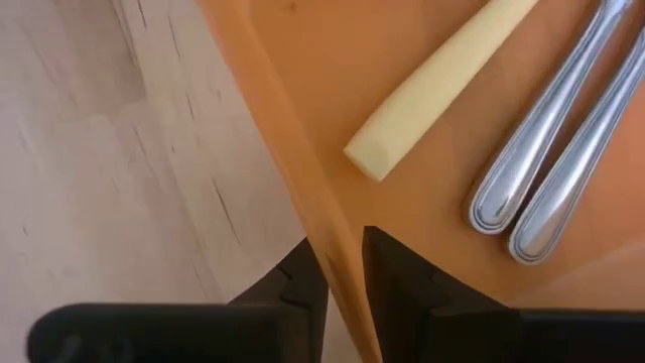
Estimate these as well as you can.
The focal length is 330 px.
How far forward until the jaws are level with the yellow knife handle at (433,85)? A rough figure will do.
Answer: about 2 cm
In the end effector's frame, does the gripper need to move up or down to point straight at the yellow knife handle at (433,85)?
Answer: up
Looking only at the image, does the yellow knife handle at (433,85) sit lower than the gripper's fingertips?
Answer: no
